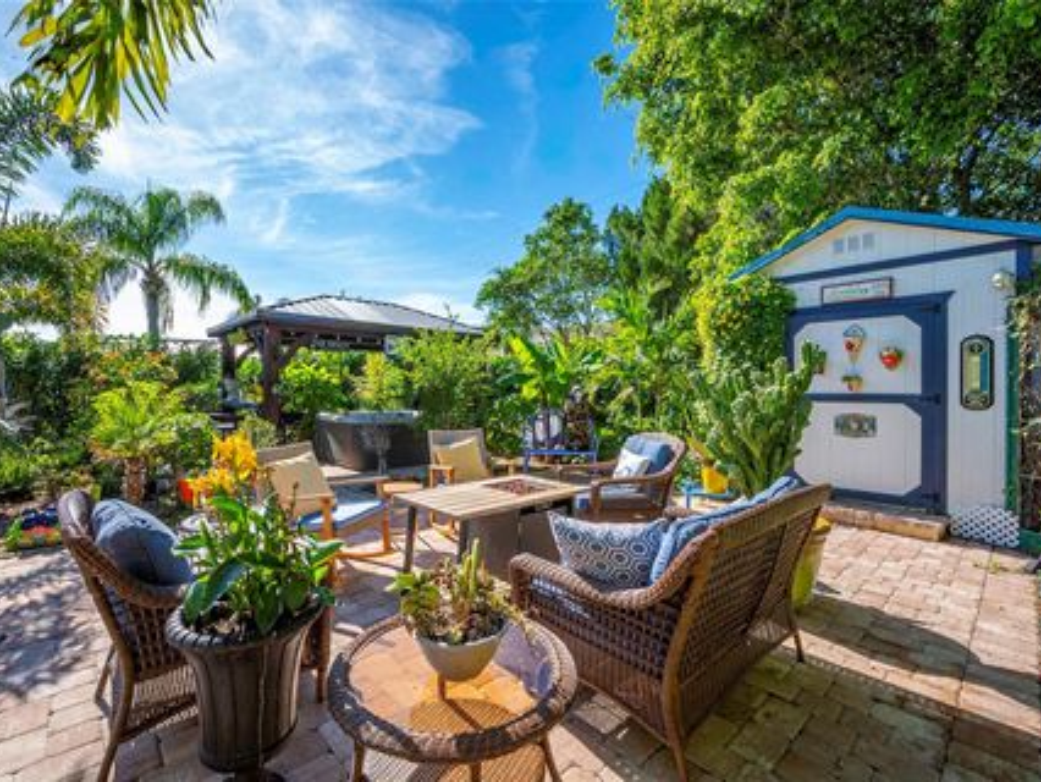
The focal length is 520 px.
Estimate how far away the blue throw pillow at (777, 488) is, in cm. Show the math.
Endpoints: (750, 499), (800, 477)
True span ≈ 28.6 cm
Span in pixels = √((800 − 750)² + (499 − 477)²) = 55 px
Distance = focal length × true span / span in pixels = 520 × 28.6 / 55 = 270.4 cm
